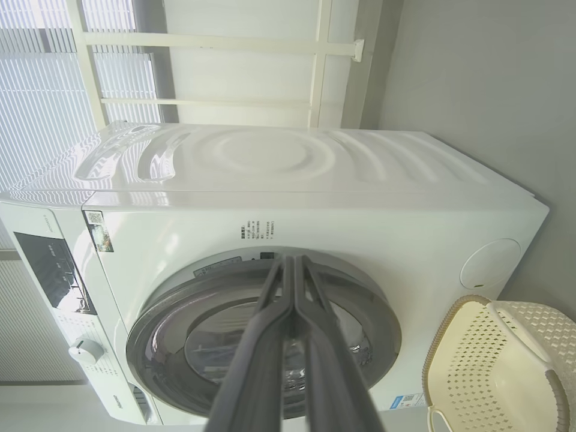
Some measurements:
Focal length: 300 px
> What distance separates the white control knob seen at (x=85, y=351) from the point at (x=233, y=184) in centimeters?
Roughly 45.9 centimeters.
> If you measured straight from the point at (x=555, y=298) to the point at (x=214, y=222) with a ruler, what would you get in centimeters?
It's about 56.6 centimeters.
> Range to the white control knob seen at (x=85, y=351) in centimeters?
55.6 centimeters.
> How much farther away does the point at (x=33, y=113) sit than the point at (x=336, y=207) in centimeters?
81.3 centimeters, approximately.
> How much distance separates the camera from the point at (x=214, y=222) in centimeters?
About 41.2 centimeters from the camera.
